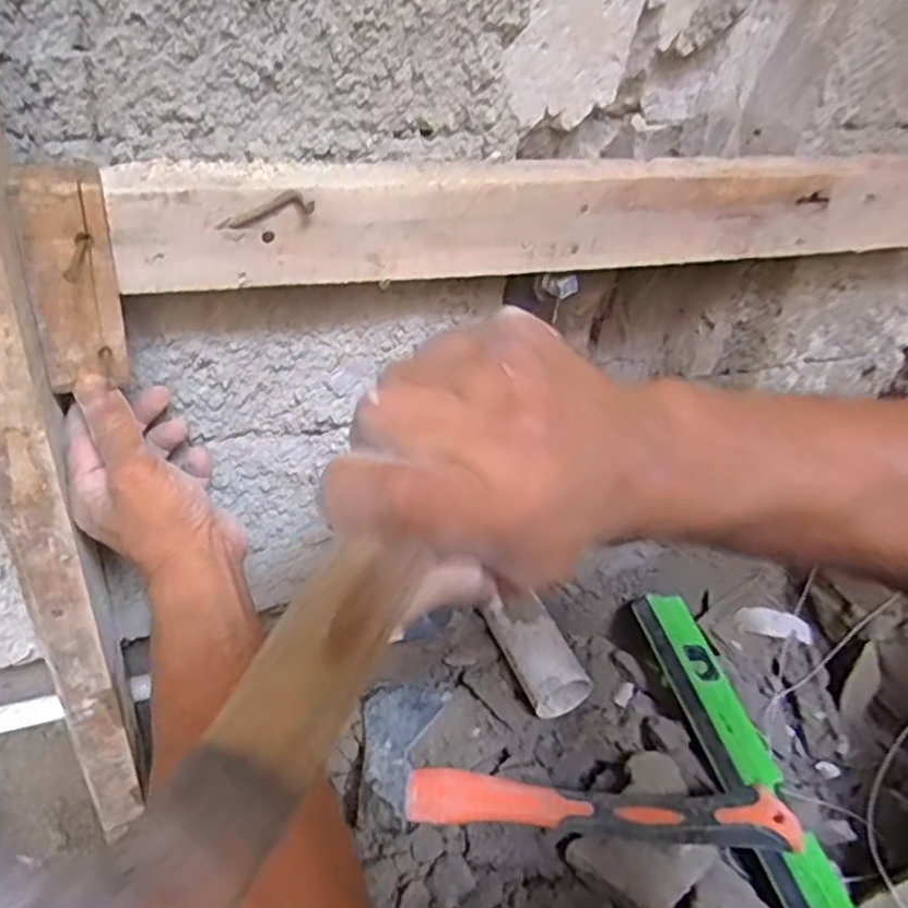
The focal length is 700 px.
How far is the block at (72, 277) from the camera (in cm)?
37.7
